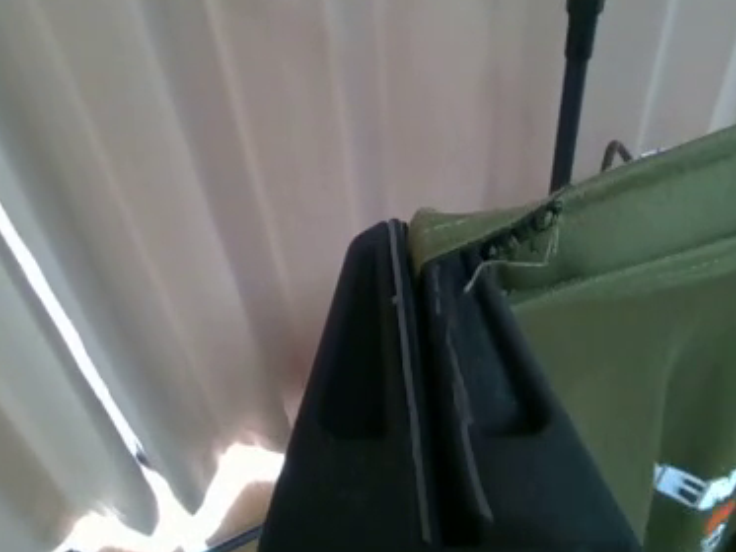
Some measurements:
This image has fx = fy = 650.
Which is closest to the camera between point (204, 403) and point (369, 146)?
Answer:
point (369, 146)
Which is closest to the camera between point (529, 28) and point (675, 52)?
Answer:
point (529, 28)
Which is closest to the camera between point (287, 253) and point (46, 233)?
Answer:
point (46, 233)
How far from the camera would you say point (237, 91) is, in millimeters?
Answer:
approximately 713 millimeters
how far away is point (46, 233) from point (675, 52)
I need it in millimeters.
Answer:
approximately 945 millimeters
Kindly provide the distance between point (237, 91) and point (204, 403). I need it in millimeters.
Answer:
approximately 497 millimeters
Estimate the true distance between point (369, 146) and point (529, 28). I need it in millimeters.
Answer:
approximately 260 millimeters
